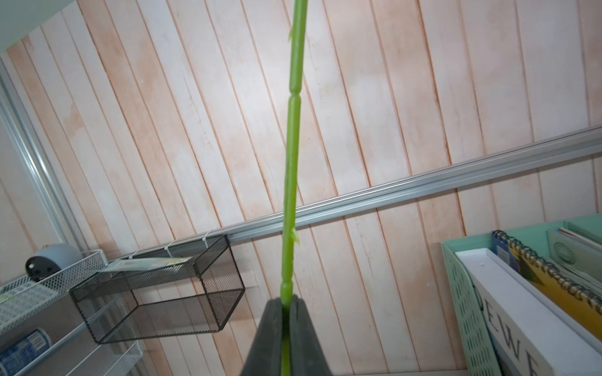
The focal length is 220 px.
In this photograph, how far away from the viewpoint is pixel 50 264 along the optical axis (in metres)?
0.425

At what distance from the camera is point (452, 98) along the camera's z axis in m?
0.390

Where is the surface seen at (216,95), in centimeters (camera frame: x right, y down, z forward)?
(-17.7, -18.1, 44.7)

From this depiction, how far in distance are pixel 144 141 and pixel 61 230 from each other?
12.95 inches

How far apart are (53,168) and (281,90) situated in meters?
0.620

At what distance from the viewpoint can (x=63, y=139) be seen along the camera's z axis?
0.507m

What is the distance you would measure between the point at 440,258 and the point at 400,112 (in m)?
0.280

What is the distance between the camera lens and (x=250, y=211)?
49.6 cm

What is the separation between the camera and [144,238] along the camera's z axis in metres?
0.540

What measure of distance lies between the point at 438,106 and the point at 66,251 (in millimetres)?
795

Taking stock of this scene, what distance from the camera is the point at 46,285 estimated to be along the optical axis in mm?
410

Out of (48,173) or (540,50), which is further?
(48,173)

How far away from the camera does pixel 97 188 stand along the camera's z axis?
1.725 ft

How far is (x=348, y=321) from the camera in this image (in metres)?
0.525

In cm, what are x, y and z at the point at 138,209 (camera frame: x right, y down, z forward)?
(-40.6, 5.0, 52.5)

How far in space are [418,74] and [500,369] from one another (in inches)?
16.58

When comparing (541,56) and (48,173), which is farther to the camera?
(48,173)

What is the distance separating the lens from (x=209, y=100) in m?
0.450

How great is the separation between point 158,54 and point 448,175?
60.2 centimetres

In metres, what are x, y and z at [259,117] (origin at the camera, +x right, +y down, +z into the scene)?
(-0.087, -0.136, 0.447)

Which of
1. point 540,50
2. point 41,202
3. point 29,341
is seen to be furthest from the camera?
point 41,202

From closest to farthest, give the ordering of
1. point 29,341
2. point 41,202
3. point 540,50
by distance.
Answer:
point 540,50 → point 29,341 → point 41,202
